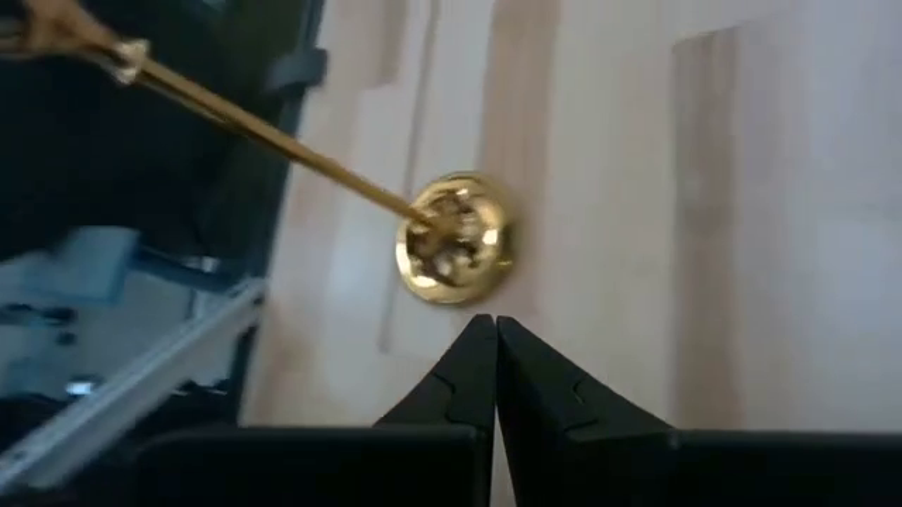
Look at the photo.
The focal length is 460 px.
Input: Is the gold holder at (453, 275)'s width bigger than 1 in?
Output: yes
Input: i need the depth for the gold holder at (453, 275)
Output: approximately 0.216 m
